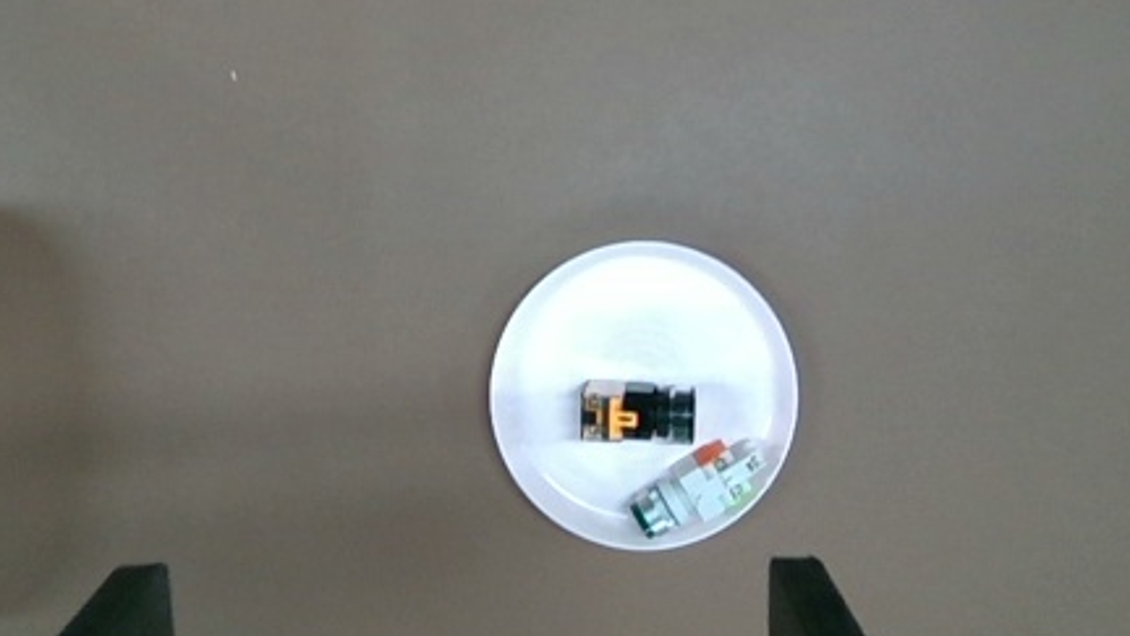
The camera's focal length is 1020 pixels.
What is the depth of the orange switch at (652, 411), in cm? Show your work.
True span ~ 6.7 cm
Endpoints: (578, 410), (693, 413)
Span in the image = sqrt((693 - 578)**2 + (413 - 410)**2) = 115 px
Depth = focal length * true span / span in the image = 1020 * 6.7 / 115 = 59.4 cm
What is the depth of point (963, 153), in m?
0.626
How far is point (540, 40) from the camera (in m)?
0.635
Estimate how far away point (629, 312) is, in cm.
62.5
